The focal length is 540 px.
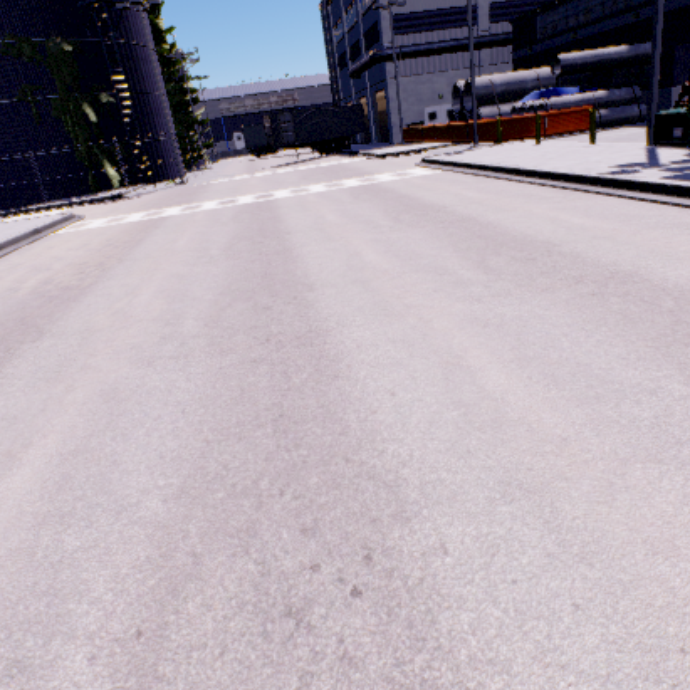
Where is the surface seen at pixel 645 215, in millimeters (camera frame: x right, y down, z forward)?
(5123, -2202, 9013)

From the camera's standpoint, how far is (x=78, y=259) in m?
13.1

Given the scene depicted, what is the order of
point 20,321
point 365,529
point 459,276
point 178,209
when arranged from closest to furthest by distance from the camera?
1. point 365,529
2. point 459,276
3. point 20,321
4. point 178,209

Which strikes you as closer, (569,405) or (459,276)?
(569,405)

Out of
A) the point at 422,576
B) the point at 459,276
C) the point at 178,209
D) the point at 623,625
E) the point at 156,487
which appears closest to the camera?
the point at 623,625

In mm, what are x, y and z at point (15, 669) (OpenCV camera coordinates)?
(-1499, 1479, 2494)

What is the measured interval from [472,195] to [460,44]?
116 feet

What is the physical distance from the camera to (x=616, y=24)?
2992 cm

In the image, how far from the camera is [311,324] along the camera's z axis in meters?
6.29

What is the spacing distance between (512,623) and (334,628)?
2.57 ft

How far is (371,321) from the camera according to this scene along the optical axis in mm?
6103

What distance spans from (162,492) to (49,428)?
5.88 ft

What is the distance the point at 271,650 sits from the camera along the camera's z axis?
7.79 feet

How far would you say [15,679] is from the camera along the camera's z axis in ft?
8.02

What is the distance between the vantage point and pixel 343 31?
56614mm

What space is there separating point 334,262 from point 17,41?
111 feet

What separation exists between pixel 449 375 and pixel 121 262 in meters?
9.53

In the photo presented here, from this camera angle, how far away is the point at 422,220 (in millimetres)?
11496

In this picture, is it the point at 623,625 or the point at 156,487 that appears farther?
the point at 156,487

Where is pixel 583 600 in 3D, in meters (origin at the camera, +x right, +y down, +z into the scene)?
(1.06, 1.13, 2.36)

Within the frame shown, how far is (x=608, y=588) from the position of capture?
240 centimetres

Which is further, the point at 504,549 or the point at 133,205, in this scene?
the point at 133,205

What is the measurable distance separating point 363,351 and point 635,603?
3.38 meters
